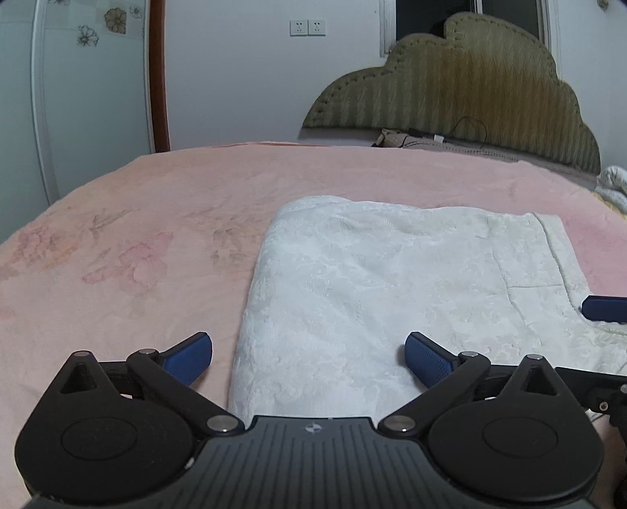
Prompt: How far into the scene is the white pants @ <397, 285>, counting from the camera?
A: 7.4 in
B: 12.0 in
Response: A

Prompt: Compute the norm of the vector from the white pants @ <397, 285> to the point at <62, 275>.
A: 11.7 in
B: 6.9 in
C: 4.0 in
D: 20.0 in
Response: A

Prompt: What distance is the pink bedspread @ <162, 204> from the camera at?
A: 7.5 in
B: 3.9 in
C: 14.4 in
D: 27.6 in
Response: C

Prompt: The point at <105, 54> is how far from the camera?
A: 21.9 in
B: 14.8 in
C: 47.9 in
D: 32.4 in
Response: D

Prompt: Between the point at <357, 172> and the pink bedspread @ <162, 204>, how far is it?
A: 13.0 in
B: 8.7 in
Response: A

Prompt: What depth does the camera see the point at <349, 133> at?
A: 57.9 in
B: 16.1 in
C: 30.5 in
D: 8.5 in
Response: A

